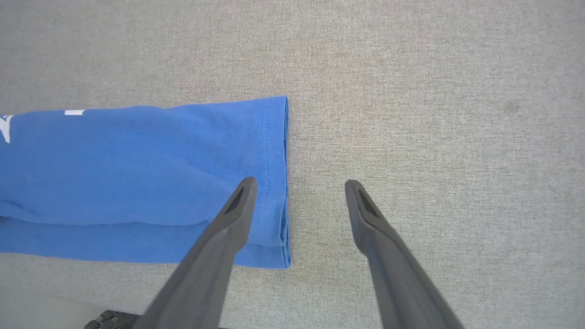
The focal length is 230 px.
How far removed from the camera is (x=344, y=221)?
165 millimetres

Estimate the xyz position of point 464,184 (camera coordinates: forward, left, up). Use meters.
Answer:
(0.156, -0.119, -0.014)

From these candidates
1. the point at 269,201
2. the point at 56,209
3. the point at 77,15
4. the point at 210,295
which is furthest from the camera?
the point at 77,15

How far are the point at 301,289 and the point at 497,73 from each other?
0.701 ft

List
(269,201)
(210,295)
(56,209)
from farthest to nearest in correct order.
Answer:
(56,209)
(269,201)
(210,295)

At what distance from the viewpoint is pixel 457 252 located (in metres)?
0.155

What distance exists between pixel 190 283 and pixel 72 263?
9.73 inches

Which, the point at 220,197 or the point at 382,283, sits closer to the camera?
the point at 382,283

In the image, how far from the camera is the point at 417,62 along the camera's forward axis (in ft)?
0.542

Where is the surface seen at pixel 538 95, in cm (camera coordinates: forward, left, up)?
(15.4, -17.4, 4.8)

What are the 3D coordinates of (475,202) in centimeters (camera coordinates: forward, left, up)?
(15.4, -12.6, -2.7)

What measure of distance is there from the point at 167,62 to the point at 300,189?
0.531 ft

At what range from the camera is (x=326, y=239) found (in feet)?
0.550

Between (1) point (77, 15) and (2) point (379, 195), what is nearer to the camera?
(2) point (379, 195)

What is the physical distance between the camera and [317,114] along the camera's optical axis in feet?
0.563

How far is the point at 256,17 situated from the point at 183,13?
0.233 feet

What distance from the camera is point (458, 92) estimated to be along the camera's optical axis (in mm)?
160

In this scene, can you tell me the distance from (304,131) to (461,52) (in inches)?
5.04

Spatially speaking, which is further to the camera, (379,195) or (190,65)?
(190,65)

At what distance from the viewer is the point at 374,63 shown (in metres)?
0.169

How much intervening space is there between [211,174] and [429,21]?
0.656 feet

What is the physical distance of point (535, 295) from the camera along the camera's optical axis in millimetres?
147

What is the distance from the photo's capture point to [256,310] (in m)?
0.178
